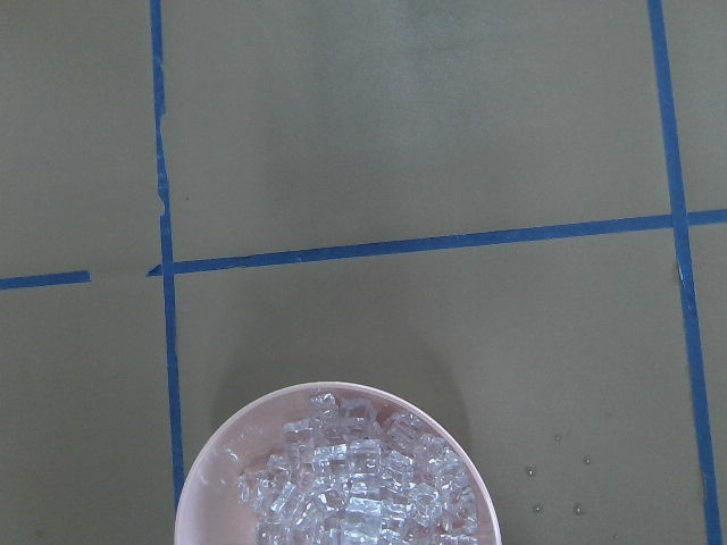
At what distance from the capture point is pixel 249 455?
388 mm

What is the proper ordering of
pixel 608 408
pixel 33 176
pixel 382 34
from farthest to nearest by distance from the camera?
pixel 33 176 > pixel 382 34 > pixel 608 408

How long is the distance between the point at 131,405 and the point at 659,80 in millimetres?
498

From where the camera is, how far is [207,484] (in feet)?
1.156

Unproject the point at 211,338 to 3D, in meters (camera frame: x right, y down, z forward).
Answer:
(-0.128, 0.057, 0.438)

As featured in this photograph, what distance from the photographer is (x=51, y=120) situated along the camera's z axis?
46.8 cm

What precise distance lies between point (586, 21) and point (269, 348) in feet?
1.181

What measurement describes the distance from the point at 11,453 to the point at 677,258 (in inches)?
22.55

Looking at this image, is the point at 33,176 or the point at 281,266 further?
the point at 33,176

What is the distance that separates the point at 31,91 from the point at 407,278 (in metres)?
0.379

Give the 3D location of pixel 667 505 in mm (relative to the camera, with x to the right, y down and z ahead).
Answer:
(222, 172, 383)

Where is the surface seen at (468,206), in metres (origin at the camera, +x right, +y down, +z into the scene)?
(0.082, -0.051, 0.413)

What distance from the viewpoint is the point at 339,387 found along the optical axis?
32.2 centimetres

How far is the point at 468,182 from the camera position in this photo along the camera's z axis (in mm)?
414

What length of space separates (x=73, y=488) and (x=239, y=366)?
0.601ft

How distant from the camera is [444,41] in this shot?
422 millimetres

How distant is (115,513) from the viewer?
0.443m

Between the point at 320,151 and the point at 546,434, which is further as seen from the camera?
the point at 320,151

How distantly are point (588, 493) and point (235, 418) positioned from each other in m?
0.266

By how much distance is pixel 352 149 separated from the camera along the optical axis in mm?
428

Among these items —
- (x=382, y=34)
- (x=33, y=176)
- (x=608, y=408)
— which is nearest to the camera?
(x=608, y=408)

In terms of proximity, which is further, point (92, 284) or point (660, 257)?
point (92, 284)

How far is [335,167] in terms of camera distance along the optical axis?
430 mm
